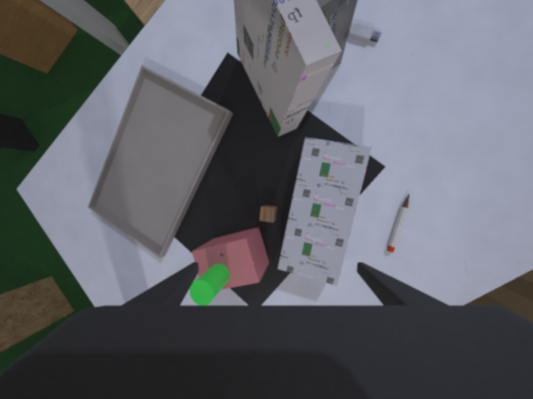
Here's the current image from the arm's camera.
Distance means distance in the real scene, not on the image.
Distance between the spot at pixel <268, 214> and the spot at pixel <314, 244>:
0.090 metres
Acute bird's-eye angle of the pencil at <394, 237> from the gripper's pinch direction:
76 deg
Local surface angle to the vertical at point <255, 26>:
19 deg
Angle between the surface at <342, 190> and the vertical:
90 deg
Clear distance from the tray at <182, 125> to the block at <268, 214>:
0.132 metres
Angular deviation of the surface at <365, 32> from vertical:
89 deg
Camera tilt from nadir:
13 deg
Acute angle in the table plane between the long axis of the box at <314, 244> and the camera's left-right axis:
79 deg
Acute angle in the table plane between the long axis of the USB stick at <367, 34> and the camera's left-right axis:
23 deg
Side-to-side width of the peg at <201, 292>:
0.034 metres
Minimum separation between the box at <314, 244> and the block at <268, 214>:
0.025 metres
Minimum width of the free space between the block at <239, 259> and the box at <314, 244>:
0.026 metres
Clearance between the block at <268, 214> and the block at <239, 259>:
0.019 metres
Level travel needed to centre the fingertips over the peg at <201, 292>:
0.142 metres
